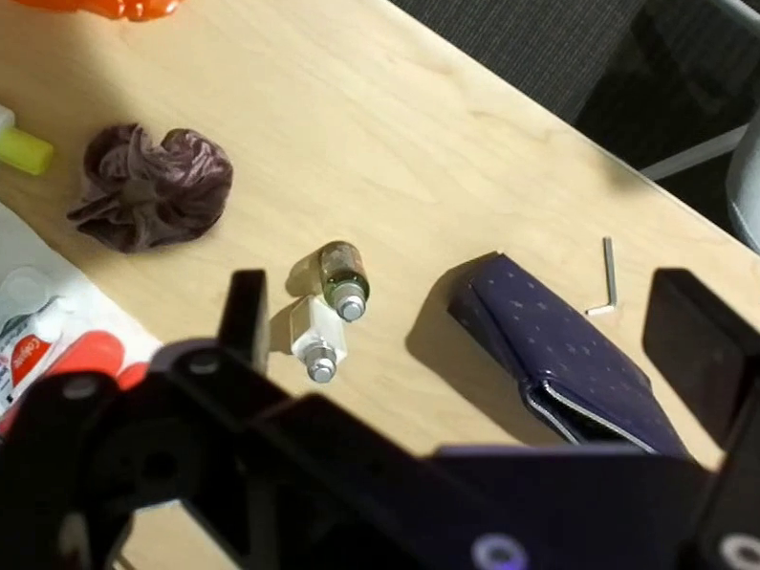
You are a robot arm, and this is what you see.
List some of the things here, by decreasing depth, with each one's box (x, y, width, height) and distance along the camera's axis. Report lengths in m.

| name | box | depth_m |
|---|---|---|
| purple velvet scrunchie | [67, 124, 166, 128] | 0.451 |
| small glass bottle | [290, 296, 57, 88] | 0.449 |
| small glass bottle | [319, 241, 51, 81] | 0.425 |
| dark blue wallet | [449, 254, 238, 202] | 0.386 |

